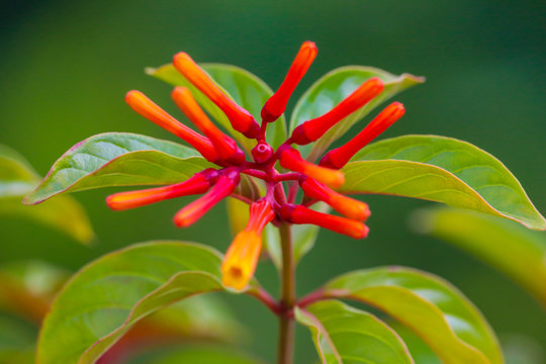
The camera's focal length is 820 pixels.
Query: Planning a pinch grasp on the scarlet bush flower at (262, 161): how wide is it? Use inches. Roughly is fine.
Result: 2in
